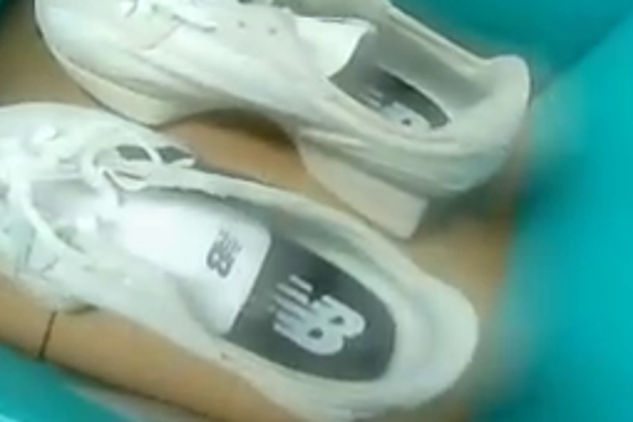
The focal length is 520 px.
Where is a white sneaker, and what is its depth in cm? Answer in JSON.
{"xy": [88, 207], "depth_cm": 20.2}
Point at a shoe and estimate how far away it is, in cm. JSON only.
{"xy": [199, 3], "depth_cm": 21.5}
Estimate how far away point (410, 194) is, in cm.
27.2
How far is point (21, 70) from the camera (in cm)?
29.8
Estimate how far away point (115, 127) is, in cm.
25.2
